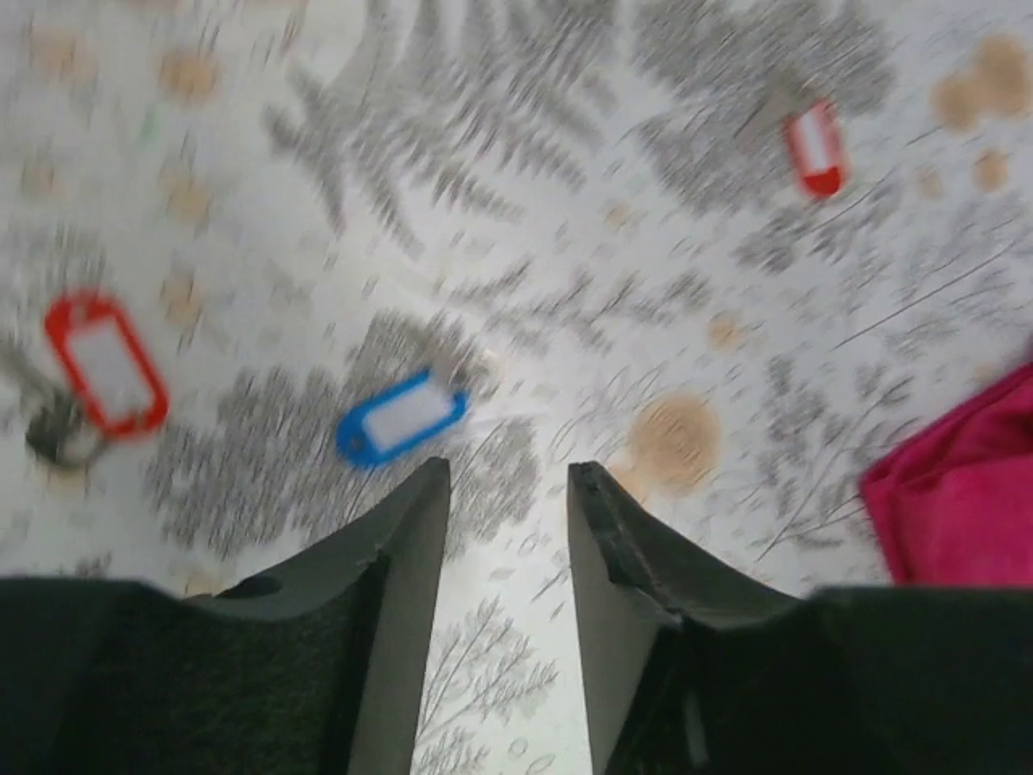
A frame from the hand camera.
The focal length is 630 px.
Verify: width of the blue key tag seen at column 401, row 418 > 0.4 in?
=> Yes.
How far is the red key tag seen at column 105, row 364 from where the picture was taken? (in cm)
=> 19.6 cm.
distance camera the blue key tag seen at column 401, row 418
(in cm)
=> 22.4 cm.
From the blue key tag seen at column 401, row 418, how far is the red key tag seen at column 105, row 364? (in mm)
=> 94 mm.
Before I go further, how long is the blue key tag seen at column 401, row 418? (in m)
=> 0.043 m.
